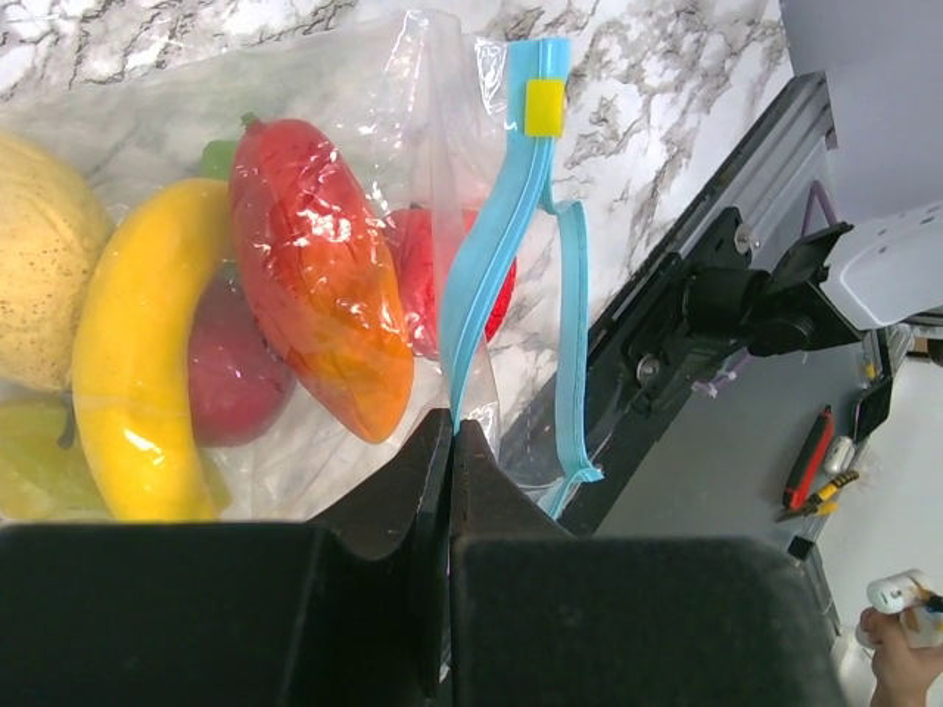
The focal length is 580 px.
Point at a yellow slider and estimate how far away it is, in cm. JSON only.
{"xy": [544, 108], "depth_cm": 12.8}
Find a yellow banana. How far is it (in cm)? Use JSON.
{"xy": [131, 354], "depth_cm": 18.2}
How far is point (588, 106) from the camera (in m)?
0.414
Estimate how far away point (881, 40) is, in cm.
55.1
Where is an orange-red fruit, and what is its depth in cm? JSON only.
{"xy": [317, 280], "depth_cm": 18.4}
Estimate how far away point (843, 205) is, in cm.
70.2
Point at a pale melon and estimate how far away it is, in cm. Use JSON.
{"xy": [37, 249], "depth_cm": 18.9}
